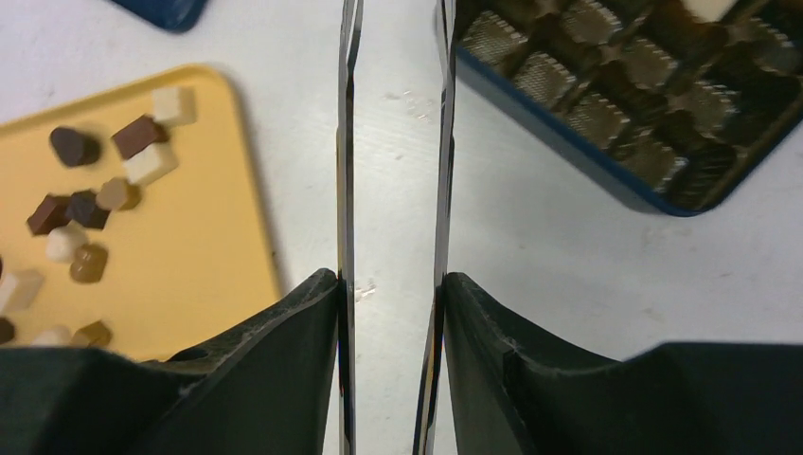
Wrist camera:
If you had to move the dark blue gridded box at (642, 63) by hand to line it up with the gripper, which sideways direction in the image would you move it?
left
Is the dark blue gridded box at (642, 63) sitting left or right of the yellow tray at (187, 282) in the photo?
right
For moving the dark blue gridded box at (642, 63) to the yellow tray at (187, 282), state the direction in the image: up or down.
down
